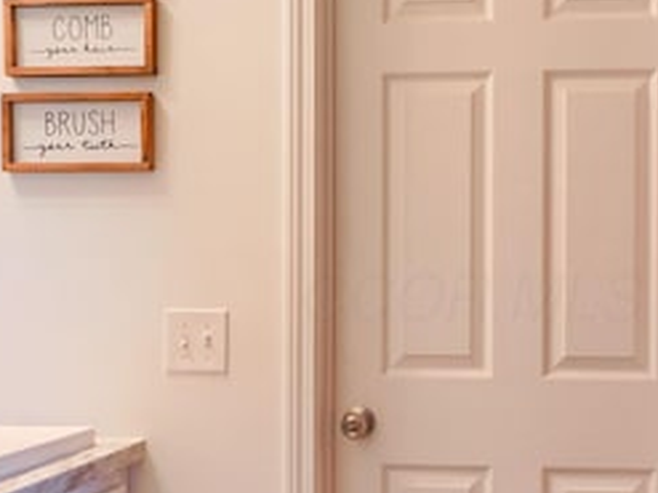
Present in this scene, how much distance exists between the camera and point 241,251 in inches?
65.1

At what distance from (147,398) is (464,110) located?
32.2 inches

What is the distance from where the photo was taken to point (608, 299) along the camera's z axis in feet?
4.96

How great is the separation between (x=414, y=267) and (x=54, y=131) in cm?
73

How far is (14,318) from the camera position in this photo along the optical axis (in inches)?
69.5

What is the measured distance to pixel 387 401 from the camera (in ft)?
5.32

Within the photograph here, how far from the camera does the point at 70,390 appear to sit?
173cm

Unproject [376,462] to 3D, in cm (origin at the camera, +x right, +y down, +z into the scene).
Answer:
(10, 42, 162)

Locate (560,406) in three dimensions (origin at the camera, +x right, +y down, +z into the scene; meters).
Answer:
(0.44, 0.30, 1.53)

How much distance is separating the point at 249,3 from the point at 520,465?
1.01 meters

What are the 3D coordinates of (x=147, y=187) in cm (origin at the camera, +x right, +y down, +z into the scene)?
(-33, -11, 170)

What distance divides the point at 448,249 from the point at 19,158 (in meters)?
0.84

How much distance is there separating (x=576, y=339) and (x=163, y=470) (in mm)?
826

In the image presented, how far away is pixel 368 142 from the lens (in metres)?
1.65

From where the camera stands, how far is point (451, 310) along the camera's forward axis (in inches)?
62.8

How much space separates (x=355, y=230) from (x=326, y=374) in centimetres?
28

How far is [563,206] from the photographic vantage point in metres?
1.54

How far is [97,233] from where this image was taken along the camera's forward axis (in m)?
1.73
